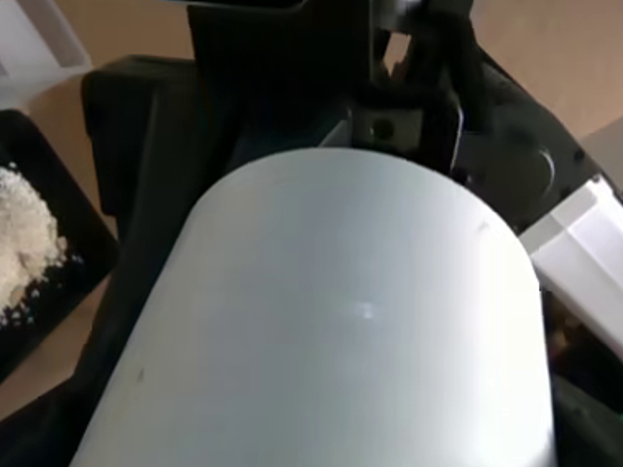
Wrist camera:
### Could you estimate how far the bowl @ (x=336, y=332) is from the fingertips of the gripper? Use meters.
My estimate: 0.032 meters.

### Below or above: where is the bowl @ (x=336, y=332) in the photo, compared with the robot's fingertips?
The bowl @ (x=336, y=332) appears above the robot's fingertips in the photo.

